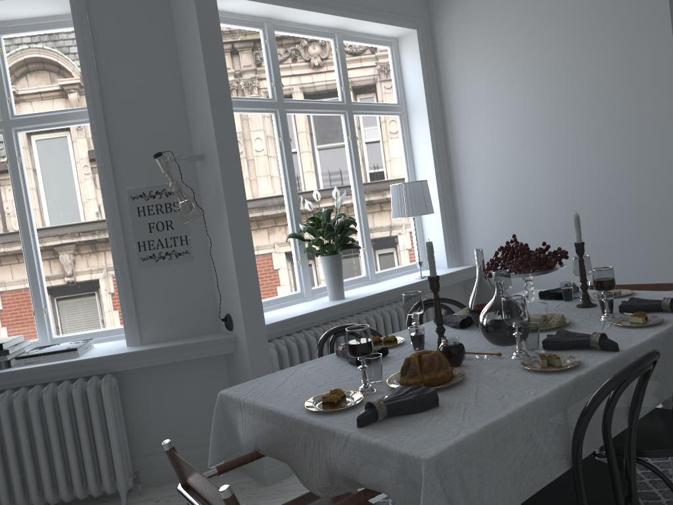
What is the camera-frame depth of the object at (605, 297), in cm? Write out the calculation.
Edges: (601, 267), (611, 319)
Actual span across the view ≈ 21.6 cm
Span in the image = √((611 − 601)² + (319 − 267)²) = 53 px
Focal length ≈ 580 px
Distance = focal length × actual span / span in the image = 580 × 21.6 / 53 = 236.4 cm
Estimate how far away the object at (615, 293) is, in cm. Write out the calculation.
Edges: (592, 294), (633, 292)
Actual span across the view ≈ 20.3 cm
Span in the image = √((633 − 592)² + (294 − 292)²) = 41 px
Distance = focal length × actual span / span in the image = 580 × 20.3 / 41 = 287.2 cm
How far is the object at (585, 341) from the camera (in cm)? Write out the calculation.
Edges: (541, 342), (618, 344)
Actual span across the view ≈ 27.0 cm
Span in the image = √((618 − 541)² + (344 − 342)²) = 77 px
Distance = focal length × actual span / span in the image = 580 × 27.0 / 77 = 203.4 cm
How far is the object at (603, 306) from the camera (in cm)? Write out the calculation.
Edges: (607, 291), (607, 317)
Actual span across the view ≈ 11.2 cm
Span in the image = 317 − 291 = 26 px
Distance = focal length × actual span / span in the image = 580 × 11.2 / 26 = 249.8 cm
